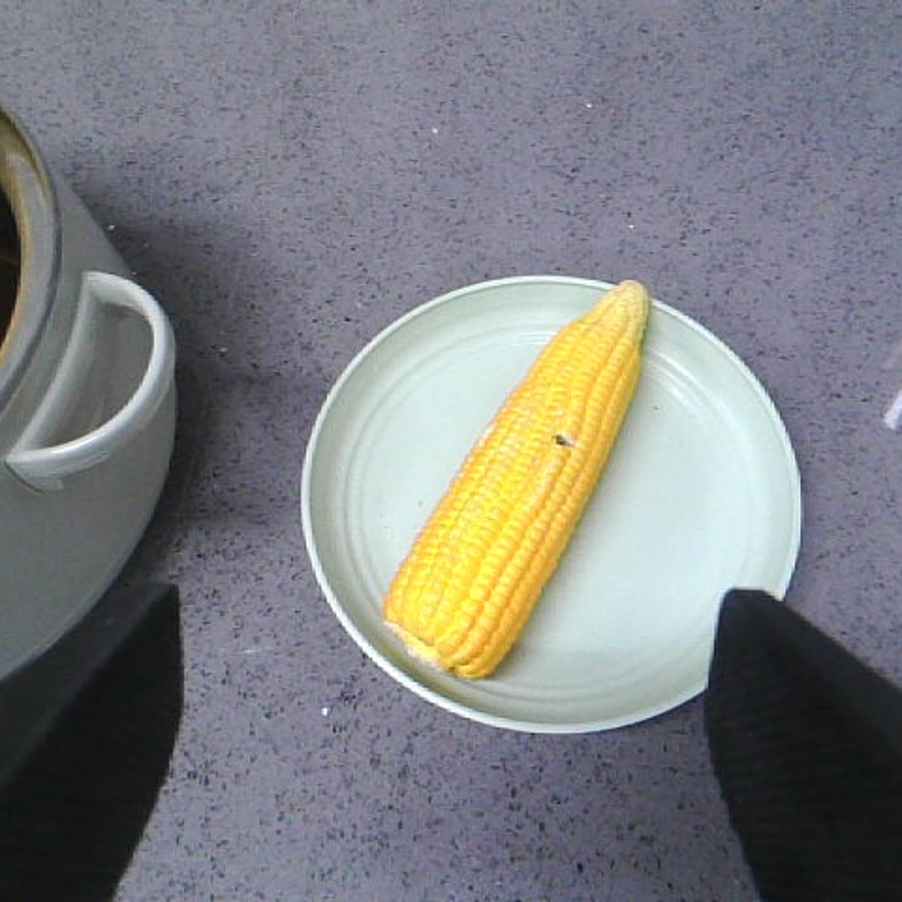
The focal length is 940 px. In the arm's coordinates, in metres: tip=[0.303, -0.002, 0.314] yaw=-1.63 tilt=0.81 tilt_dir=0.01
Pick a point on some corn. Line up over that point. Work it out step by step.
Corn: pixel (465, 590)
Going straight down, the gripper lands at: (487, 787)
Error right in the image ≈ -0.007 m
Error up in the image ≈ 0.061 m
Image right, in the arm's axes = (cos(yaw), sin(yaw)) = (cos(-1.63), sin(-1.63)) = (-0.059, -0.998)
Image up, in the arm's axes = (-sin(yaw), cos(yaw)) = (0.998, -0.059)
Move = error right × image right + error up × image up = -0.007 × (-0.059, -0.998) + 0.061 × (0.998, -0.059) = (0.061, 0.003) m
New position = tip + move = (0.303, -0.002) + (0.061, 0.003) = (0.364, 0.001) m
Length of the move = √(0.061² + 0.003²) = 0.061 m
Lined up already (within 0.02 m)? 0.061 ≥ 0.02, so no
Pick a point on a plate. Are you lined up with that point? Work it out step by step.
Plate: pixel (694, 508)
Going straight down, the gripper lands at: (487, 787)
Error right in the image ≈ 0.084 m
Error up in the image ≈ 0.104 m
Image right, in the arm's axes = (cos(yaw), sin(yaw)) = (cos(-1.63), sin(-1.63)) = (-0.059, -0.998)
Image up, in the arm's axes = (-sin(yaw), cos(yaw)) = (0.998, -0.059)
Move = error right × image right + error up × image up = 0.084 × (-0.059, -0.998) + 0.104 × (0.998, -0.059) = (0.099, -0.090) m
New position = tip + move = (0.303, -0.002) + (0.099, -0.090) = (0.402, -0.092) m
Length of the move = √(0.099² + (-0.090)²) = 0.134 m
Lined up (within 0.02 m)? 0.134 ≥ 0.02, so no
